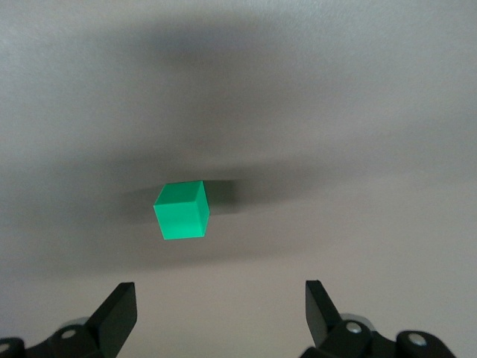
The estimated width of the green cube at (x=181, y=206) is 1.9 in.
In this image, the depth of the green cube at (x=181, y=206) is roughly 9.2 in.
